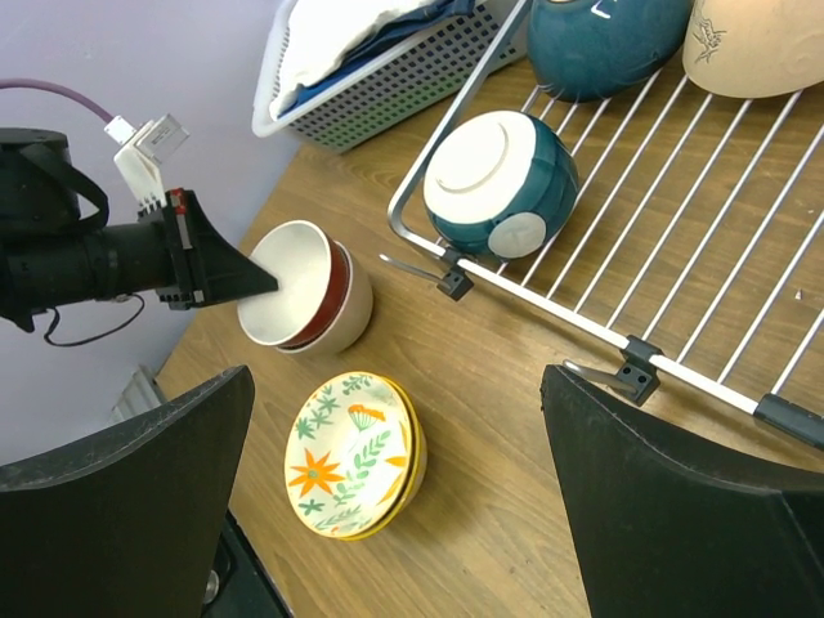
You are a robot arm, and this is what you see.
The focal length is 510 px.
<question>How far from the tips of my gripper is the orange-green floral bowl located at (350, 456)?
[A] 22.0 inches
[B] 11.7 inches</question>
<answer>[B]</answer>
<question>Left or right of the claw is the teal bowl located at (505, 215)?
[A] right
[B] left</question>
<answer>[A]</answer>
<question>Along the approach axis only, how far from the fingertips to the teal bowl located at (505, 215)?
[A] 7.4 inches
[B] 12.8 inches
[C] 38.9 inches
[D] 22.3 inches</question>
<answer>[A]</answer>
